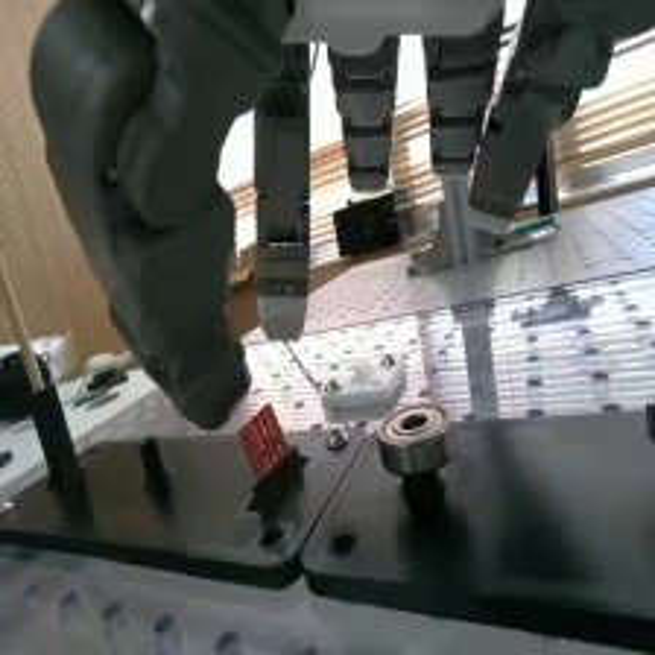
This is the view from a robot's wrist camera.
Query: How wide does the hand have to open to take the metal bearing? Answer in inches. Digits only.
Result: 0.8
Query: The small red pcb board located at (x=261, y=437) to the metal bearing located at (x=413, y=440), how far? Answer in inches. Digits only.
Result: 2.4
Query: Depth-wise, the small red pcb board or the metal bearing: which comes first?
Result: metal bearing
